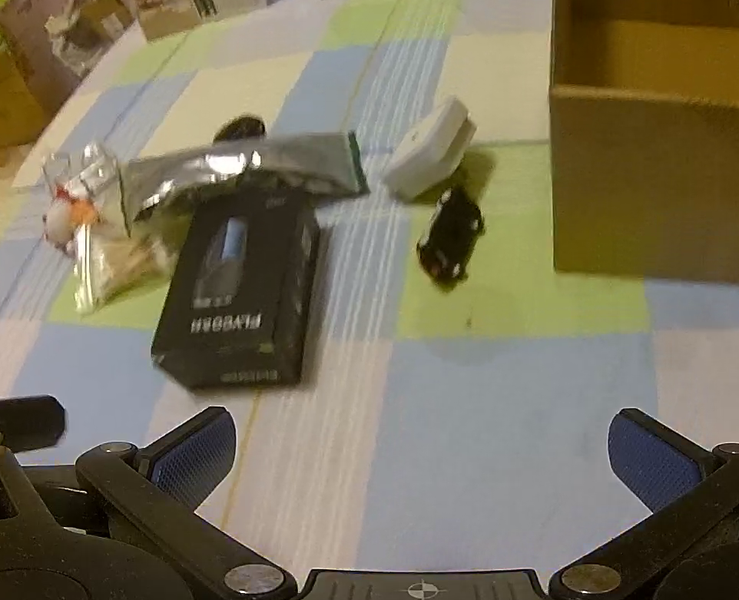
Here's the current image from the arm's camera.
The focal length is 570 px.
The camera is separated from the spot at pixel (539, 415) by 281 millimetres.
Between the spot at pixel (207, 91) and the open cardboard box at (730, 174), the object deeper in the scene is the spot at pixel (207, 91).
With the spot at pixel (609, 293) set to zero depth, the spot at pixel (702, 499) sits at -245 millimetres.
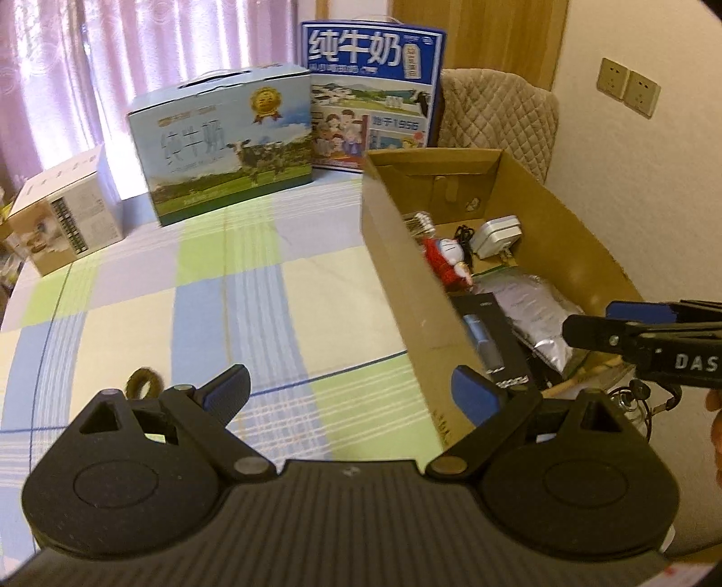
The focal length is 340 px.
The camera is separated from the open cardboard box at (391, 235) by 327 millimetres.
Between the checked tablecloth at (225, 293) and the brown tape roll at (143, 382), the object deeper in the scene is the checked tablecloth.
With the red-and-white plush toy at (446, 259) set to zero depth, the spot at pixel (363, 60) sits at 74 millimetres.
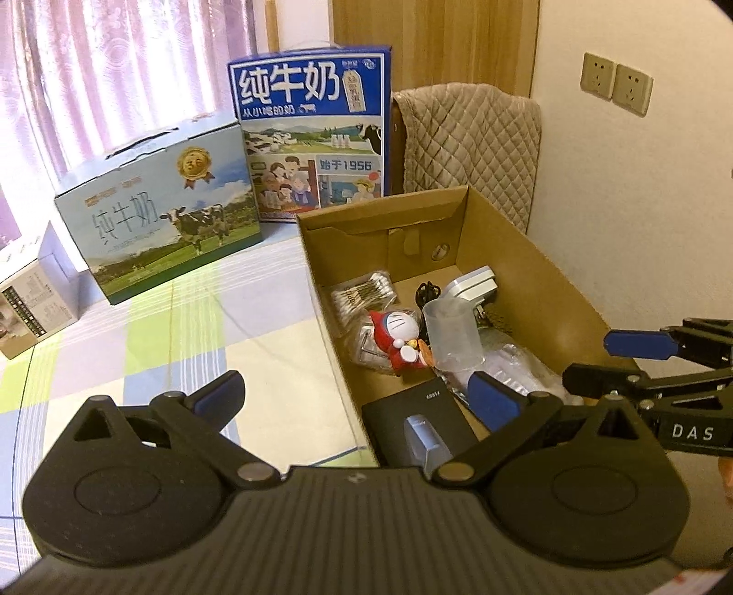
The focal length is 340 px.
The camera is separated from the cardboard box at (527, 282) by 321 millimetres.
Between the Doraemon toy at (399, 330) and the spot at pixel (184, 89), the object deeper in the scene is the spot at pixel (184, 89).
